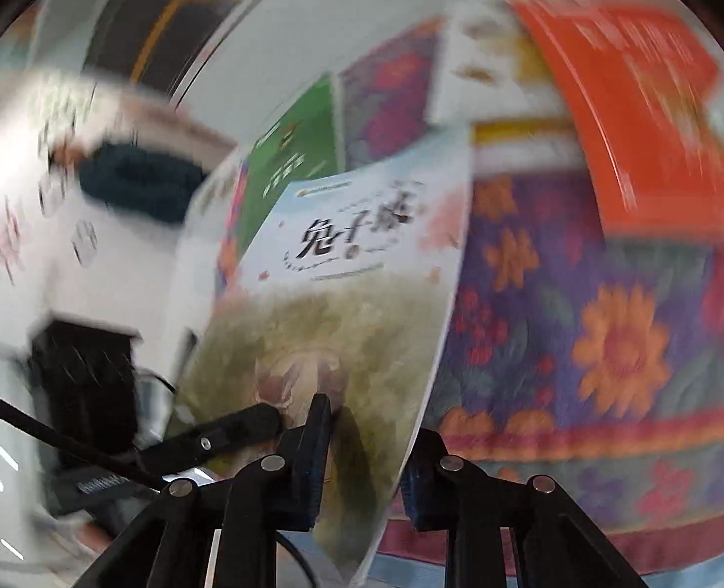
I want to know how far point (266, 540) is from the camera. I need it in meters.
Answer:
Approx. 0.046 metres
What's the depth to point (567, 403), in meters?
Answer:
Approx. 0.113 metres
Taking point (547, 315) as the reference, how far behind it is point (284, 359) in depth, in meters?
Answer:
Approx. 0.045 metres
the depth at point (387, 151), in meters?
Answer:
Approx. 0.234 metres
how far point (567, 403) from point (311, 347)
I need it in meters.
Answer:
Approx. 0.138 metres
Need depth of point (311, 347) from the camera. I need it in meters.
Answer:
Approx. 0.169 metres
